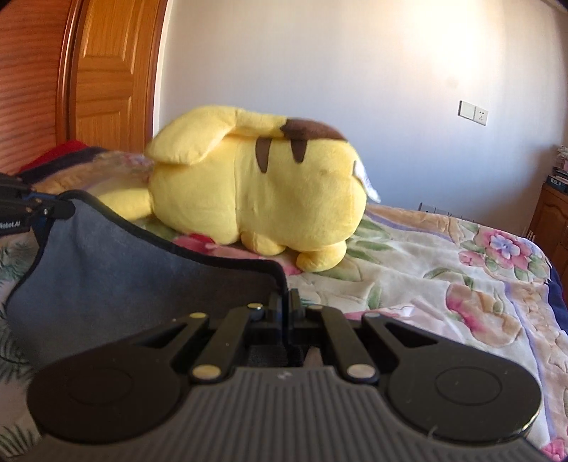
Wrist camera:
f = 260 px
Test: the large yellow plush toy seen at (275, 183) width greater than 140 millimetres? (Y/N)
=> Y
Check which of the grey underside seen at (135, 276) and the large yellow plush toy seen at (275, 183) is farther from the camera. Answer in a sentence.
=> Comparing how far the grey underside seen at (135, 276) and the large yellow plush toy seen at (275, 183) are from the camera, the farther is the large yellow plush toy.
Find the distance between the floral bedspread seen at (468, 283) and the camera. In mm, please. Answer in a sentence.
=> The floral bedspread seen at (468, 283) lies at roughly 386 millimetres from the camera.
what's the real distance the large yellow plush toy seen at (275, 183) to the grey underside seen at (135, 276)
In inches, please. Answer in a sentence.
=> The large yellow plush toy seen at (275, 183) and the grey underside seen at (135, 276) are 9.5 inches apart.
